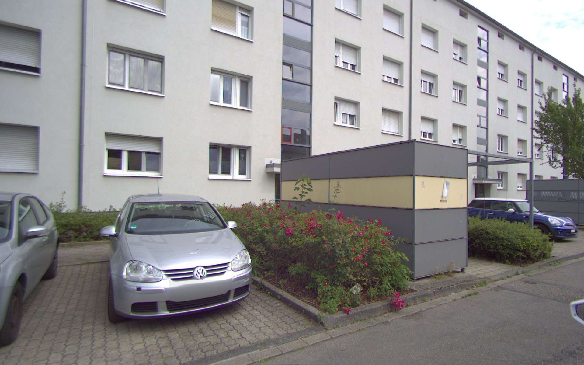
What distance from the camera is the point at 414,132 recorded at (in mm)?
18192

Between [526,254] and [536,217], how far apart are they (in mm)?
4838

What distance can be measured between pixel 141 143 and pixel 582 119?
943 inches

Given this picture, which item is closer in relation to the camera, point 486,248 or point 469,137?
point 486,248

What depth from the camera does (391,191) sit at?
528 cm

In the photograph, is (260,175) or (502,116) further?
(502,116)

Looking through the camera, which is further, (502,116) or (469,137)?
(502,116)

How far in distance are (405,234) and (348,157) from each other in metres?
1.94

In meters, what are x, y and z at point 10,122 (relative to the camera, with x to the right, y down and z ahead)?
(-8.17, -1.72, 8.62)

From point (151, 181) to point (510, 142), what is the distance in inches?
1073

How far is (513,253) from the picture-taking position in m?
6.70

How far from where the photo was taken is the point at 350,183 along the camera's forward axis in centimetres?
619

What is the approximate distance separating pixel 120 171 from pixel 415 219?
31.2ft

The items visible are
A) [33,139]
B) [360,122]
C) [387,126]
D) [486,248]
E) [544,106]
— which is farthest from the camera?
[544,106]

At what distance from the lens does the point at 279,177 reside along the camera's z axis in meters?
8.73

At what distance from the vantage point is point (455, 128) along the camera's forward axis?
69.1 feet

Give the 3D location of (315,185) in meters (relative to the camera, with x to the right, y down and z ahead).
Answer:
(0.51, 0.02, 7.23)

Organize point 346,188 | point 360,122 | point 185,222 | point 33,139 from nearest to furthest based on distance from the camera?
1. point 185,222
2. point 346,188
3. point 33,139
4. point 360,122

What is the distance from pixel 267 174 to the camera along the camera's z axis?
1284cm

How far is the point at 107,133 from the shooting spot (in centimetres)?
994

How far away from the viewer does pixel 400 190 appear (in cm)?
514

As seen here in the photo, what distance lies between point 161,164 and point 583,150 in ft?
78.3

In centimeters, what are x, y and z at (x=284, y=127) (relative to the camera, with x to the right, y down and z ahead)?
(-53, -289, 1585)
